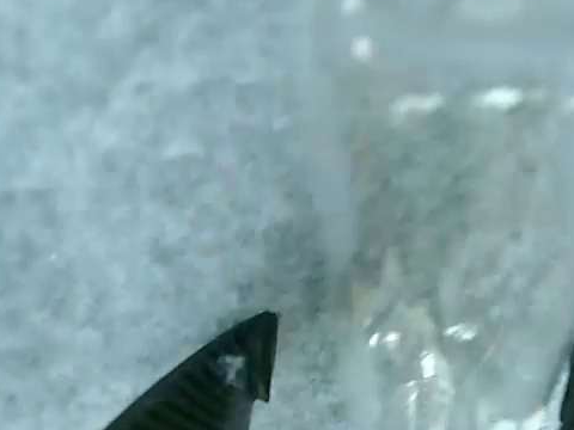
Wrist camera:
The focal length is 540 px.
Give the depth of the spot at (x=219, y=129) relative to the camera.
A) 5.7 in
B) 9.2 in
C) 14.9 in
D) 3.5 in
D

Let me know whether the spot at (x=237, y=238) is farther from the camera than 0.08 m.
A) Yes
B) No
A

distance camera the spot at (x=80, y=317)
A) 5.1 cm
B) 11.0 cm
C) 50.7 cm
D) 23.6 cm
B

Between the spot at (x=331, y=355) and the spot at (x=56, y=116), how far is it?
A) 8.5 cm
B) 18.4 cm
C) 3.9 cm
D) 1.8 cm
A

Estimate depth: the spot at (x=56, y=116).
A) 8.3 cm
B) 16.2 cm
A

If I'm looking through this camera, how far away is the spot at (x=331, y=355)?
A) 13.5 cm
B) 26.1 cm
A

